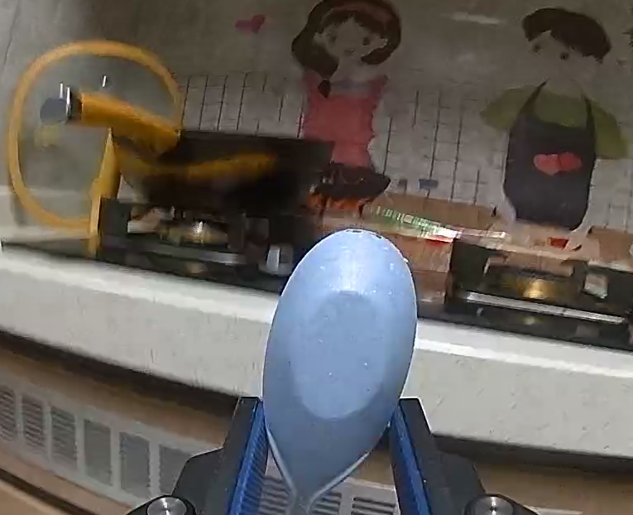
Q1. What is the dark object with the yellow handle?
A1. A cooking pan

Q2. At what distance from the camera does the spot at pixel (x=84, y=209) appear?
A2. 0.829 m

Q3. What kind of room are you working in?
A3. You are in a kitchen, facing a counter with gas burners.

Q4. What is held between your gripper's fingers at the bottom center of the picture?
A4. A light blue spoon

